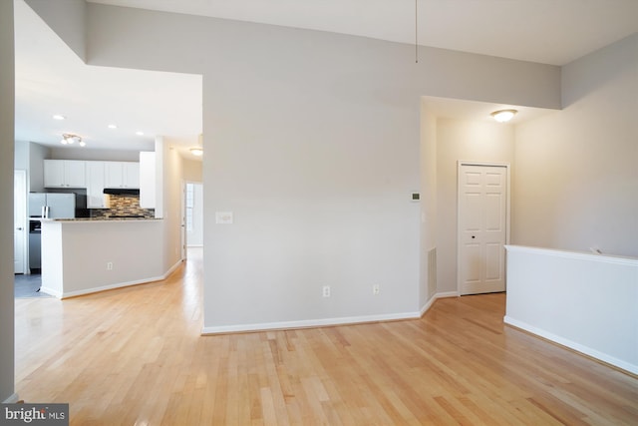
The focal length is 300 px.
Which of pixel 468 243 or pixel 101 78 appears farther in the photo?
pixel 468 243

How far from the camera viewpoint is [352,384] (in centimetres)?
229

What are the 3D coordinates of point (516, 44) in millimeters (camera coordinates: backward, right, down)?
(-3754, 2455, -2091)

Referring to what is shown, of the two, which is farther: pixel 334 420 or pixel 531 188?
pixel 531 188

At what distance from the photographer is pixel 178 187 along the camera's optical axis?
7191mm

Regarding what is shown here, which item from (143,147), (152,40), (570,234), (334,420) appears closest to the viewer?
(334,420)

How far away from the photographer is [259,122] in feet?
10.9

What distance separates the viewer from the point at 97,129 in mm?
5465

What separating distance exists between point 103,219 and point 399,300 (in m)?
4.79

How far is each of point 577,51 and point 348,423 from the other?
16.7ft

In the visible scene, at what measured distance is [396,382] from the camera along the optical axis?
232cm

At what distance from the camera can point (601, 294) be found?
107 inches

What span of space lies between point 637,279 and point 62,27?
17.4 ft

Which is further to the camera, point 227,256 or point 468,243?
point 468,243

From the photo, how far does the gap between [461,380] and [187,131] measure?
5.37 meters

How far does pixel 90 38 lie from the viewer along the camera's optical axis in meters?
2.99

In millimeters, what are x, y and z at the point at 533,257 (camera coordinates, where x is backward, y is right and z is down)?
(-3322, 2359, 493)

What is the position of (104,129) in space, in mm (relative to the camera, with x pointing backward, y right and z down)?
(-5465, -3881, -1513)

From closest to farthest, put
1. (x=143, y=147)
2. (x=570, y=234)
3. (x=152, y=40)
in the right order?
(x=152, y=40) → (x=570, y=234) → (x=143, y=147)

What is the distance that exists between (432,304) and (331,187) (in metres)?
2.28

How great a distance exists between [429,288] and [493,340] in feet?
3.86

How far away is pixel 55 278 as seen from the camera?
4.59 m

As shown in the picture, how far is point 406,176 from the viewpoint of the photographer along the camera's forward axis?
3725 millimetres
